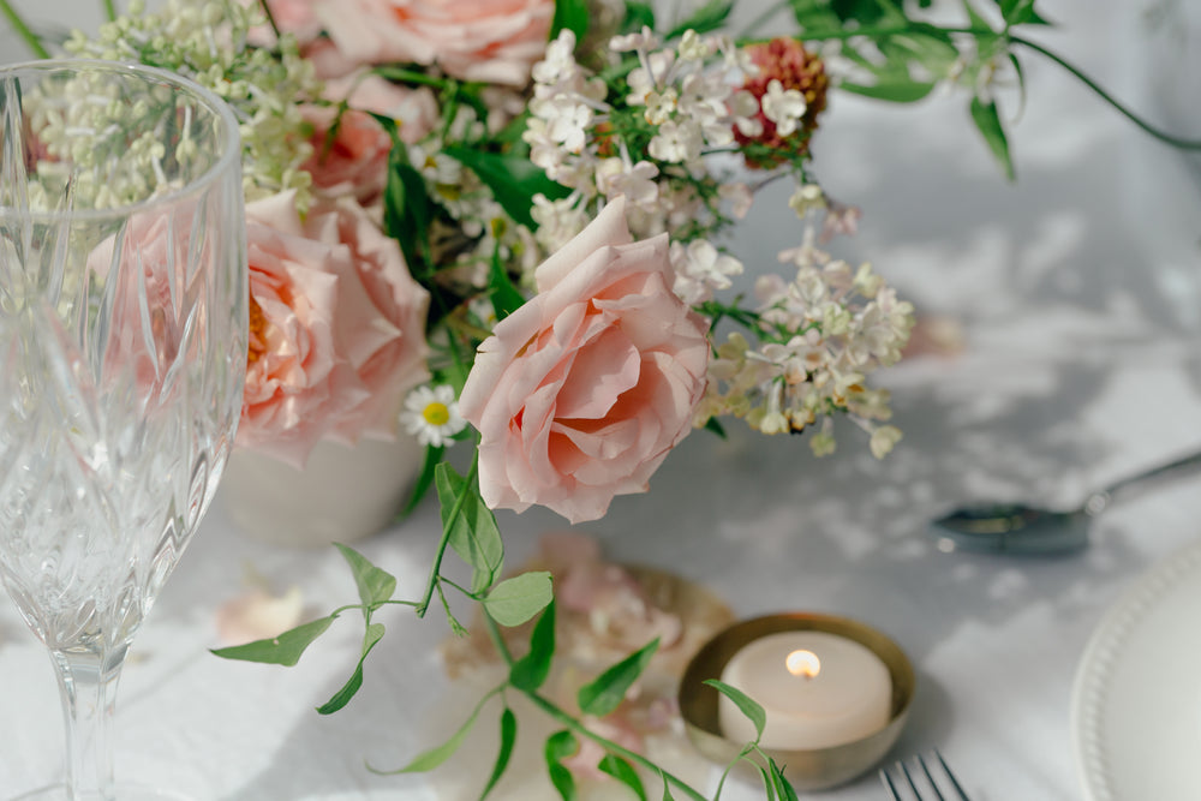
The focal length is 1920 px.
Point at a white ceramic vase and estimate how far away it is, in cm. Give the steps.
Position in the image: (321, 491)
Opposite edges: (225, 506), (414, 477)
Apparent size = √((414 - 225)² + (506 - 477)²) = 191 px
Actual size ≈ 6.4 cm
Depth = focal length · actual size / apparent size = 1920 · 6.4 / 191 = 64.3 cm
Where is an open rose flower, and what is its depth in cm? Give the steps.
Position in the image: (586, 376)
Opposite edges: (519, 510), (649, 239)
Apparent size = √((649 - 519)² + (510 - 239)²) = 301 px
Actual size ≈ 7.8 cm
Depth = focal length · actual size / apparent size = 1920 · 7.8 / 301 = 49.8 cm
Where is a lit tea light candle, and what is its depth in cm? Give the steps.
Position in the image: (807, 691)
Opposite edges: (721, 697), (891, 691)
Apparent size = √((891 - 721)² + (697 - 691)²) = 170 px
Actual size ≈ 5.0 cm
Depth = focal length · actual size / apparent size = 1920 · 5.0 / 170 = 56.5 cm
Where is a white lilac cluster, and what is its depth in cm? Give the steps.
Position in the image: (649, 144)
Opposite edges: (536, 65), (745, 211)
Apparent size = √((745 - 536)² + (211 - 65)²) = 255 px
Actual size ≈ 7.4 cm
Depth = focal length · actual size / apparent size = 1920 · 7.4 / 255 = 55.7 cm
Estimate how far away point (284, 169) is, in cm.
58.4
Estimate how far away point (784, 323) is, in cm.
57.7
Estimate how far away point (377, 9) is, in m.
0.602
